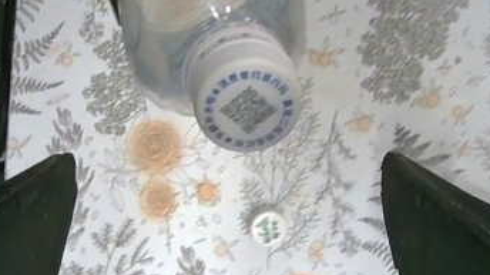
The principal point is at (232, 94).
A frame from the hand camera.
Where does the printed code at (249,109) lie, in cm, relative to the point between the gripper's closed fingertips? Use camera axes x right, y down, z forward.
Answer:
(0.6, -1.5, -0.2)
